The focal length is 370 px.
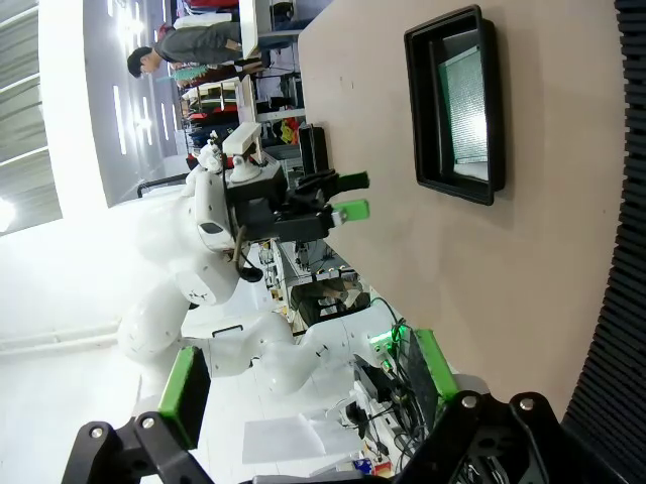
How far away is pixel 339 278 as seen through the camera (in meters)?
3.106

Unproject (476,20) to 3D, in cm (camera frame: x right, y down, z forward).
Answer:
(13.4, -20.5, 25.8)

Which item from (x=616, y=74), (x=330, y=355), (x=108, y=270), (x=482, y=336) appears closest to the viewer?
(x=616, y=74)

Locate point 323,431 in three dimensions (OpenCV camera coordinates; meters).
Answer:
(-0.007, 0.649, 1.213)

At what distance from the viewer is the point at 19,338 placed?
3.898 metres

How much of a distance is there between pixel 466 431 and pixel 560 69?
282mm

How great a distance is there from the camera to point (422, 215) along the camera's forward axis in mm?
499

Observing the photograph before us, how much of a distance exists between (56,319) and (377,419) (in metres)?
4.863

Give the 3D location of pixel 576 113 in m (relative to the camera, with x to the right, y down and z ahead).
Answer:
(0.197, -0.108, 0.223)

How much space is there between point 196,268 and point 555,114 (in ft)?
1.467

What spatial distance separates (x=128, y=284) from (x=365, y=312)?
13.584 feet

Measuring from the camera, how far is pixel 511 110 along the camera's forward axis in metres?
0.292

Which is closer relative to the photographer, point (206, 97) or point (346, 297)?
point (346, 297)

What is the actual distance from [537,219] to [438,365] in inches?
9.80

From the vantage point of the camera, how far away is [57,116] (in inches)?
128.04

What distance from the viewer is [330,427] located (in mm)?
1229

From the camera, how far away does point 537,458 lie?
72 mm

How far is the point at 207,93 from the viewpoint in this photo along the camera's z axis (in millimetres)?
3526

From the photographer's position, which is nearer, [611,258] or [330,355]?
[611,258]

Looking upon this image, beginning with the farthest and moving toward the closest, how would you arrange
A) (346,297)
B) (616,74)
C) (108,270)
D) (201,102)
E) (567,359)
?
(108,270) > (201,102) > (346,297) > (567,359) > (616,74)

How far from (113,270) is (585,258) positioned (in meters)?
4.838

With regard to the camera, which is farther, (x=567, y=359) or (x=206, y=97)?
(x=206, y=97)

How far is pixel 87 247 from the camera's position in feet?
12.814
